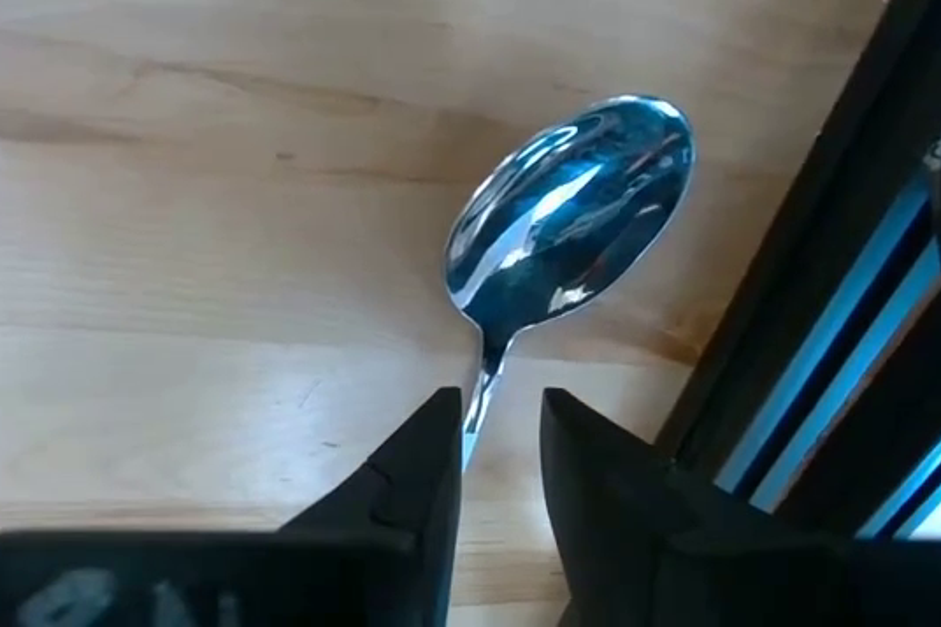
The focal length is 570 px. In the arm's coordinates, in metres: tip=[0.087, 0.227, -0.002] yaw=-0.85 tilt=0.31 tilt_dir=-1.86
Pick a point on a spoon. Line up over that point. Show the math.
Spoon: at (566, 209)
Going straight down, the gripper lands at: (496, 384)
Error right in the image: about 0.008 m
Error up in the image: about 0.041 m
Image right, in the arm's axes = (cos(yaw), sin(yaw)) = (cos(-0.85), sin(-0.85)) = (0.660, -0.751)
Image up, in the arm's axes = (-sin(yaw), cos(yaw)) = (0.751, 0.660)
Move = error right * image right + error up * image up = 0.008 * (0.660, -0.751) + 0.041 * (0.751, 0.660) = (0.036, 0.021) m
Target = tip + move = (0.087, 0.227) + (0.036, 0.021) = (0.123, 0.248) m
Distance to move = sqrt(0.036^2 + 0.021^2) = 0.042 m
Lined up already (within 0.02 m)? 0.042 >= 0.02, so no
